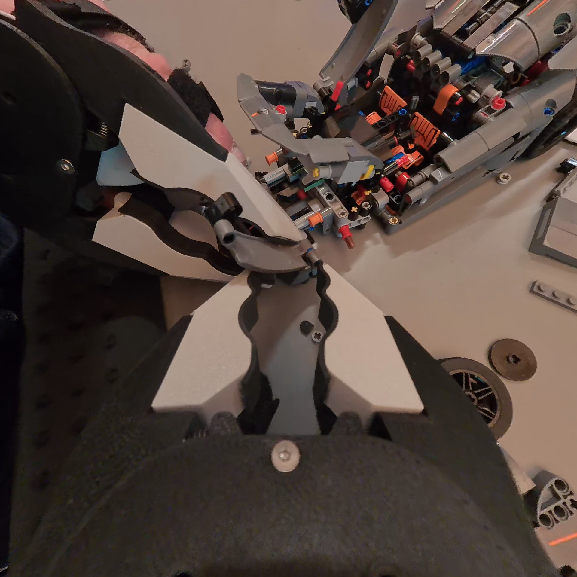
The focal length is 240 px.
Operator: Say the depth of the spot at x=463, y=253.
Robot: about 0.168 metres
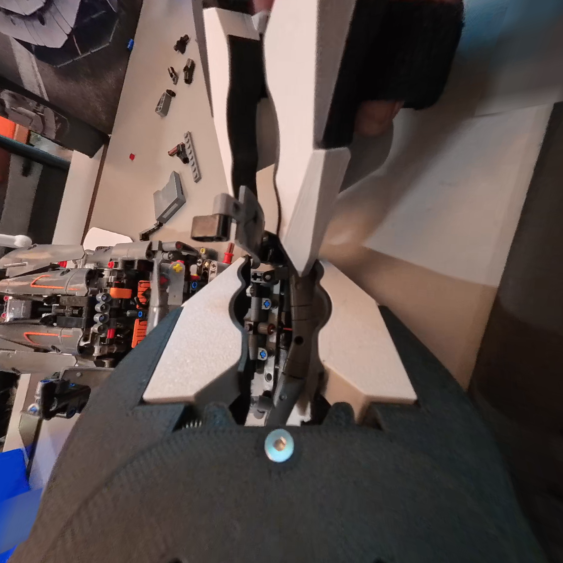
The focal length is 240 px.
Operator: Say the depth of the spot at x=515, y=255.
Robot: about 0.097 metres
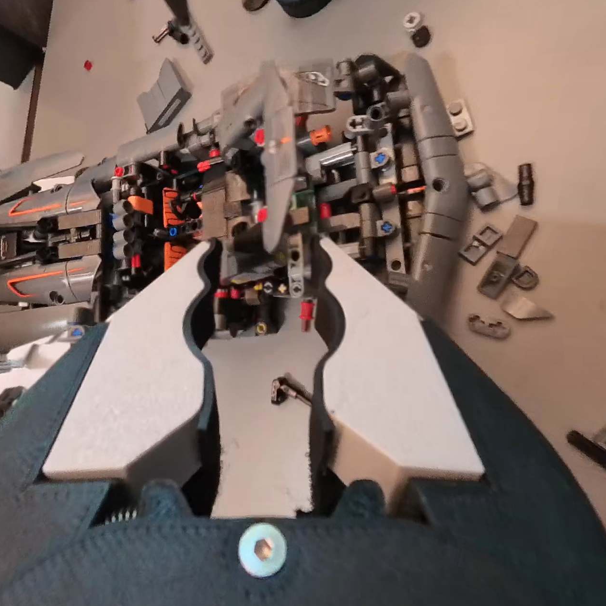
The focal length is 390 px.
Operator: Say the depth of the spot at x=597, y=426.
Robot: about 0.150 metres
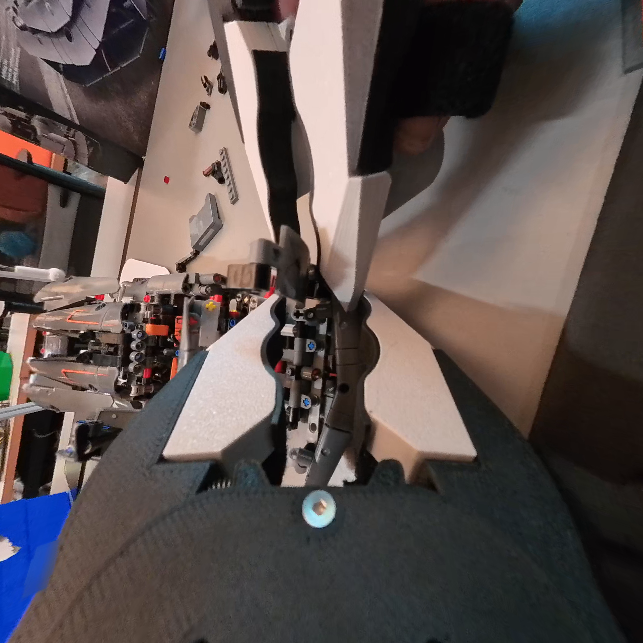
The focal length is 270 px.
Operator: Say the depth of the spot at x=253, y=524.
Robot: about 0.047 metres
